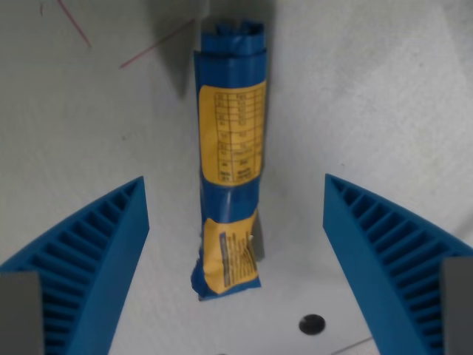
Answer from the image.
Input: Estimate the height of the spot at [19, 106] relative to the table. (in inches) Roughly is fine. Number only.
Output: 0
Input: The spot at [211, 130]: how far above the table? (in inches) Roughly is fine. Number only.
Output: 1
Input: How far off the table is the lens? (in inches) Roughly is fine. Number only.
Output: 9
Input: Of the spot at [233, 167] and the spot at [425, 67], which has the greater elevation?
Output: spot at [233, 167]
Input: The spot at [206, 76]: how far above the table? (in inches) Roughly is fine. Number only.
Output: 1
